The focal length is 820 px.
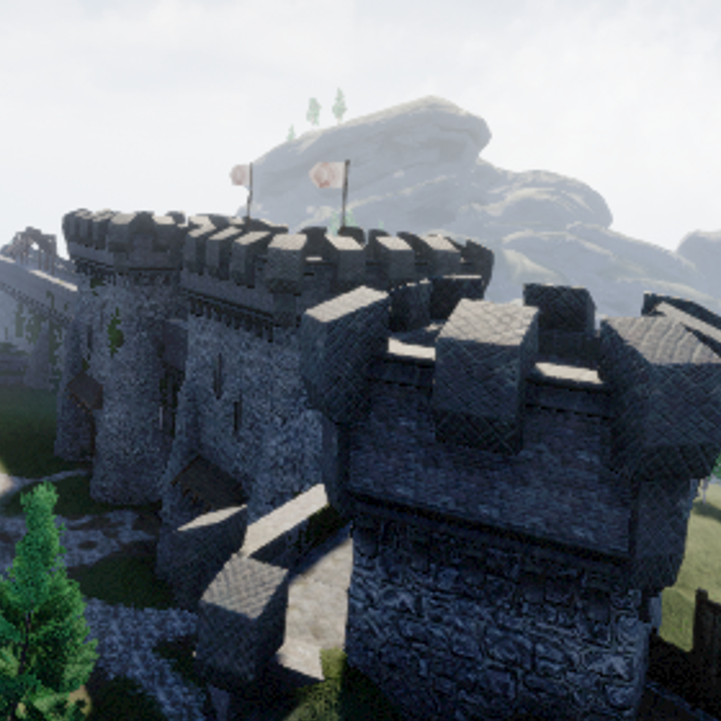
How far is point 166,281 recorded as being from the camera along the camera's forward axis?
5064 cm

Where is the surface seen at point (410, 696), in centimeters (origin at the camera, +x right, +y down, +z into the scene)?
(79, 594, 1632)

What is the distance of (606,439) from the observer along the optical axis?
1361cm

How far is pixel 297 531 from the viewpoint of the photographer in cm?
2268

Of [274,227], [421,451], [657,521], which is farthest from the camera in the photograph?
[274,227]

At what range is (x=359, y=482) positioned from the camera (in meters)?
15.5

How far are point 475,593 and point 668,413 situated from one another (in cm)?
488

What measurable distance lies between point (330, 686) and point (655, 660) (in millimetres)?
5988

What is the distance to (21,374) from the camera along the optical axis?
77.1 metres

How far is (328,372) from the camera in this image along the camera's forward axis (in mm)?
14785

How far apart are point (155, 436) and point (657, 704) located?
3996 centimetres

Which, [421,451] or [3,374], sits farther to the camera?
[3,374]

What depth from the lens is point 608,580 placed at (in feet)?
46.4

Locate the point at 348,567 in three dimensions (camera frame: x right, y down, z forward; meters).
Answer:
(-0.44, 5.27, 22.85)

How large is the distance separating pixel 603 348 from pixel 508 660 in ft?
18.7

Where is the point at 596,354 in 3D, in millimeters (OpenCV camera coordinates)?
(4899, -261, 18360)

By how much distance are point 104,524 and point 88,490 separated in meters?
5.30

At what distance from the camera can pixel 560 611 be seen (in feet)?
48.8

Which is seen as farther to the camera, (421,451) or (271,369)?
(271,369)

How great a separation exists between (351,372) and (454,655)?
5.29 meters

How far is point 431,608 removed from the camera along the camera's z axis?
15871 millimetres

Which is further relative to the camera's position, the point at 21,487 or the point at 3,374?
the point at 3,374

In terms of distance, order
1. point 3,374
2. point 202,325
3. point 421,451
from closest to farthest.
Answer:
point 421,451
point 202,325
point 3,374
